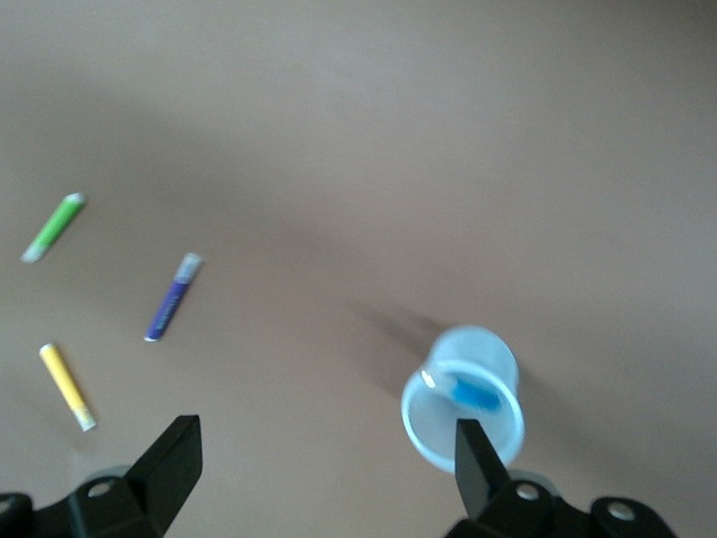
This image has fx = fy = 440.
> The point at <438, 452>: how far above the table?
Around 87 mm.
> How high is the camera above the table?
Around 402 mm.
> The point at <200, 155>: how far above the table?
Around 0 mm.
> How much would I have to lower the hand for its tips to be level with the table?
Around 263 mm.
